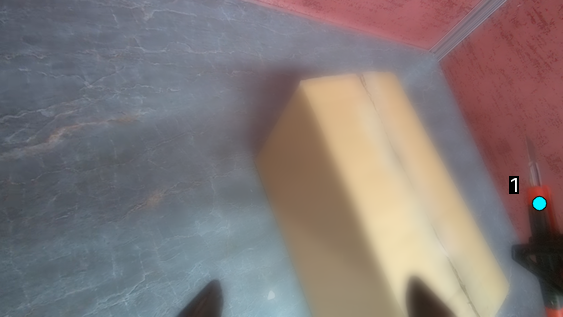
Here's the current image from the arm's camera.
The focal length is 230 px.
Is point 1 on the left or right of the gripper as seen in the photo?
right
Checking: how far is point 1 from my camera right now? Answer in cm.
23.5cm
